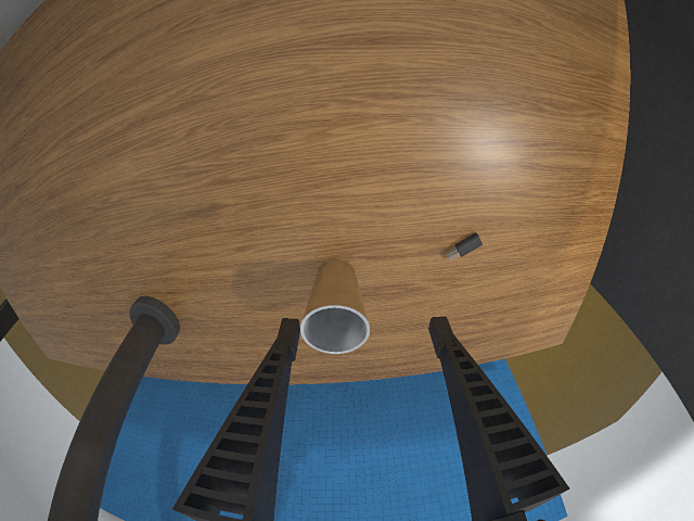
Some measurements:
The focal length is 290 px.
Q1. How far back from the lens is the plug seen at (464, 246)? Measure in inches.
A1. 12.6 in

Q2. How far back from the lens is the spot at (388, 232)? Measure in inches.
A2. 12.7 in

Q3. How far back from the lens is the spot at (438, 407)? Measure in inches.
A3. 25.5 in

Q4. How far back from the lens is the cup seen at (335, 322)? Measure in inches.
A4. 12.5 in

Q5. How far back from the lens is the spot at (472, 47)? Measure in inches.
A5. 8.4 in

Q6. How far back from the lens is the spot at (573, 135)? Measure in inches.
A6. 9.9 in

